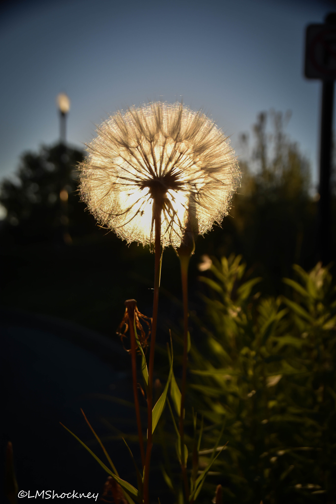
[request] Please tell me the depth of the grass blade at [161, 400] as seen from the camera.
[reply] 22 cm
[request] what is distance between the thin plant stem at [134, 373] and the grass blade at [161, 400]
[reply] 3 cm
